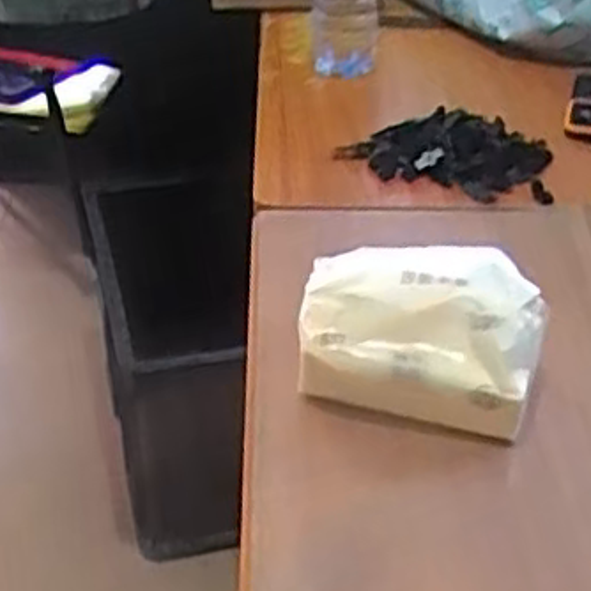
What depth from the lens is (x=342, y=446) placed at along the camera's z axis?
0.609 meters

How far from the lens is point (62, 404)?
1.537m

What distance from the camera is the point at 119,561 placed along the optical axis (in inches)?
53.25

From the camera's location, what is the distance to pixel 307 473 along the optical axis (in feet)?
1.941

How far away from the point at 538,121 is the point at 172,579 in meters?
0.741

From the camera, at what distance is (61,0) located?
62.17 inches

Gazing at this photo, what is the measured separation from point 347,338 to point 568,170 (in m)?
0.380

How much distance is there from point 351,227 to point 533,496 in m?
0.319

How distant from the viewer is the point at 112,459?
1477 mm

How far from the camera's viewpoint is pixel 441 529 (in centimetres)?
54.7

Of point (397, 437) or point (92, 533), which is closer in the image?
point (397, 437)

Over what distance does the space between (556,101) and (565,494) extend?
55.6 centimetres

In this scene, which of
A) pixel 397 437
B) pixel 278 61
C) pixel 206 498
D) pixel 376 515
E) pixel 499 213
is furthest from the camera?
pixel 206 498

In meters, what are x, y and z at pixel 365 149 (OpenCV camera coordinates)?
(0.062, -0.129, 0.916)

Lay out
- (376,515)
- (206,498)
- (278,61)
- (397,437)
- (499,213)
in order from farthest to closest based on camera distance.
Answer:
(206,498)
(278,61)
(499,213)
(397,437)
(376,515)

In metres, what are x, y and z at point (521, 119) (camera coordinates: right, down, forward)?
(0.213, -0.166, 0.973)

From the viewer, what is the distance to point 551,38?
1.157 meters

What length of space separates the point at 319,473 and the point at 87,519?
88.8 cm

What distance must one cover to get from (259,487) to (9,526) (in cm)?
101.0

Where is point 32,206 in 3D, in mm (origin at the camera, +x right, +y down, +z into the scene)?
(-510, -173, 2033)

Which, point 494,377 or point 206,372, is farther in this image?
point 206,372

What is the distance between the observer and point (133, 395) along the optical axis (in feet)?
4.004

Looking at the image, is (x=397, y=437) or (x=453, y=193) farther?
(x=453, y=193)
